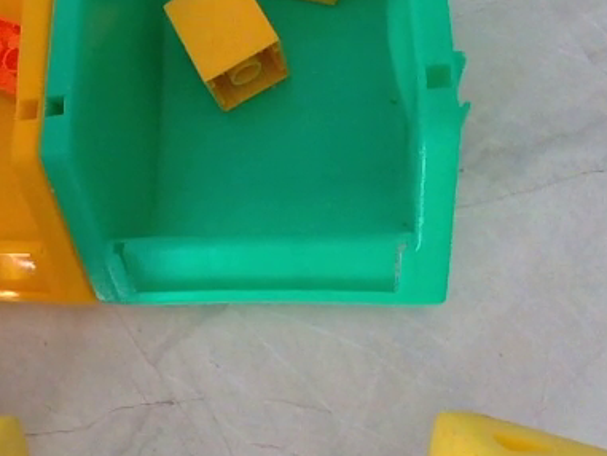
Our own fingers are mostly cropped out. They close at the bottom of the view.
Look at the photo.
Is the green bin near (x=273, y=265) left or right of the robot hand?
right

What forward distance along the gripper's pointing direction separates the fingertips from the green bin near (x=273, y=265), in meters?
around 0.110 meters

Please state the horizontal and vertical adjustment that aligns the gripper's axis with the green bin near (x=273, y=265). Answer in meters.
0.017 meters right; 0.035 meters down

